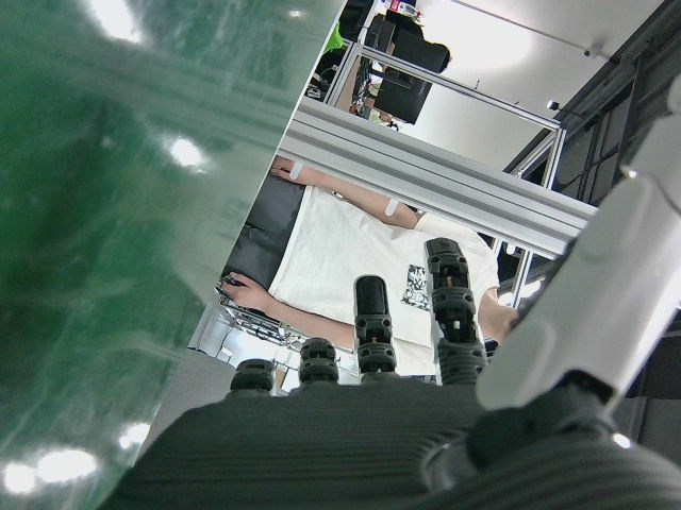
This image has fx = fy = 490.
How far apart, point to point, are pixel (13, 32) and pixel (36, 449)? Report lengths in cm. 11.1
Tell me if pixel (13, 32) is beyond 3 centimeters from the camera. yes
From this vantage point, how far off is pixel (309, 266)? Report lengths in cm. 127.9
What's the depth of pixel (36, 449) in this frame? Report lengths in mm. 135
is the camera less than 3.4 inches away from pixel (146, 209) no
